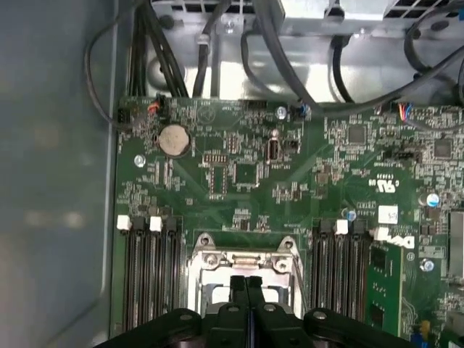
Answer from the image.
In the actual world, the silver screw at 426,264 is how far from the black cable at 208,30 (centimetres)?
22.1
